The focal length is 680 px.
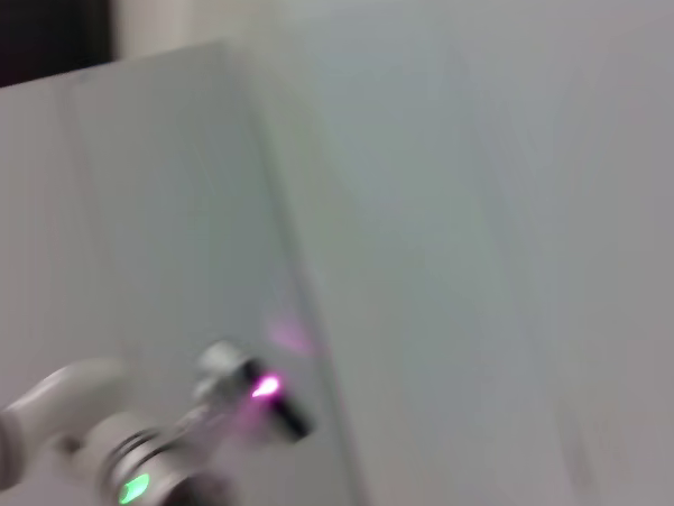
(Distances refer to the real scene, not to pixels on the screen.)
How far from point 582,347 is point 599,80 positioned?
24.1 cm

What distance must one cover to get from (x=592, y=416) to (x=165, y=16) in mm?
1994

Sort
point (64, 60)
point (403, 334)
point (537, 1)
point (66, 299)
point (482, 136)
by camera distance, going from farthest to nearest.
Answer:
point (64, 60)
point (66, 299)
point (403, 334)
point (482, 136)
point (537, 1)

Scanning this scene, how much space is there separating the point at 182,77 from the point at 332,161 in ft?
1.679

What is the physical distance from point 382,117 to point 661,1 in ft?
1.439

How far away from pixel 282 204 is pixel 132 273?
1.152 ft

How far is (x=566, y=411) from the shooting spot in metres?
0.671

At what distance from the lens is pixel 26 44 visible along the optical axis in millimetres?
3755

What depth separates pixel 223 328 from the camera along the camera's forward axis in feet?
4.798

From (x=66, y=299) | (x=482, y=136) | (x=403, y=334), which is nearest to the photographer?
(x=482, y=136)

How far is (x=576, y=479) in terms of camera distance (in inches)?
26.89

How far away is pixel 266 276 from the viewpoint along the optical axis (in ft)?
4.871

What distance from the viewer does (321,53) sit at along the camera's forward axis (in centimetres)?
99.5

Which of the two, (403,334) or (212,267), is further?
(212,267)

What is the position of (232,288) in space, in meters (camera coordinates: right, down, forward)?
(-0.227, 0.078, 1.474)

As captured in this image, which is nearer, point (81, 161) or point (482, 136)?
point (482, 136)

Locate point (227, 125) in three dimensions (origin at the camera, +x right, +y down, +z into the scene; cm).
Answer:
(-24.5, -28.5, 151.5)

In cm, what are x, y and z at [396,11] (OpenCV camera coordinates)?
(6.8, -27.6, 78.2)

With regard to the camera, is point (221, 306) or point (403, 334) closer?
point (403, 334)

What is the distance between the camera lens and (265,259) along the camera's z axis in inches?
58.62

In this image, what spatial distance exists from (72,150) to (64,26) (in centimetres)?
266.5

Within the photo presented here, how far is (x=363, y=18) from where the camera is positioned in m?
0.855

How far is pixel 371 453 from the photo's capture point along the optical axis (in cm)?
138.4
